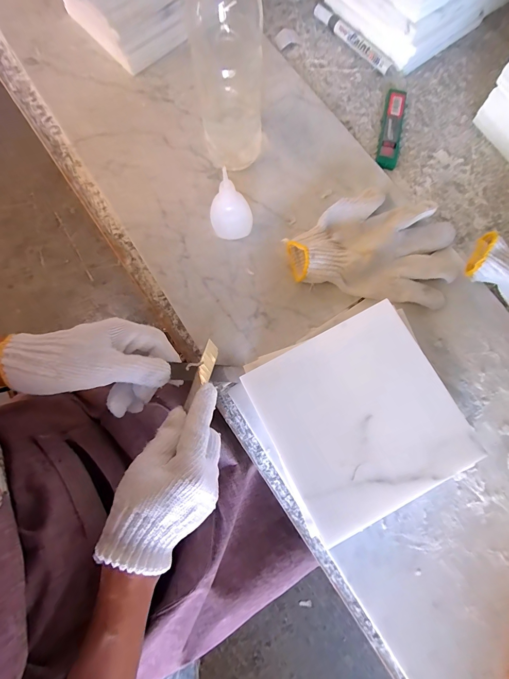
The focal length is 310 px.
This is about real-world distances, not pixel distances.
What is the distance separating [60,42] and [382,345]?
0.589m

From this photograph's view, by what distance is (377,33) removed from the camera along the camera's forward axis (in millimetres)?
398

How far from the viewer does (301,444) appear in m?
0.261

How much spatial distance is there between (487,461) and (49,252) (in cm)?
151.9

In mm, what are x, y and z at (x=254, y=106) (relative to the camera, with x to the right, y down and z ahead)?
(0, -242, 321)

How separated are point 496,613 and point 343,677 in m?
0.971

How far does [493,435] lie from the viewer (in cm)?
31.4

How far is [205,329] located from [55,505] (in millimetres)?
204

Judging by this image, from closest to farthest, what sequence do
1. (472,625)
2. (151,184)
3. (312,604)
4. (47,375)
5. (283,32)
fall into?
(47,375) < (472,625) < (151,184) < (283,32) < (312,604)

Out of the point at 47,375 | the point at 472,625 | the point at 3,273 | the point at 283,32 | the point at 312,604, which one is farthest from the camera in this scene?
the point at 3,273

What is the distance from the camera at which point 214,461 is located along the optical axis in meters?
0.277

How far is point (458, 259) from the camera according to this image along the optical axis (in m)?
0.349

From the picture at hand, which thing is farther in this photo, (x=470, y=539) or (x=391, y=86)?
(x=391, y=86)

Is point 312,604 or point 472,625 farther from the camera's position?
point 312,604

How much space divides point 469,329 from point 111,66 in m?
0.561

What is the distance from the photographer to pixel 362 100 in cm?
41.0

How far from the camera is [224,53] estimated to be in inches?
10.65

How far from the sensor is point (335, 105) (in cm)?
40.8

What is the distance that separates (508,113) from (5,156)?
1848 mm

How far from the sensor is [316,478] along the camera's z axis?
10.09 inches

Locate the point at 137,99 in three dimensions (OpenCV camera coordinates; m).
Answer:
(-0.153, -0.316, 0.406)

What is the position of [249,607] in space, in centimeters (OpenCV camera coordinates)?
(-0.6, 32.5, 37.5)
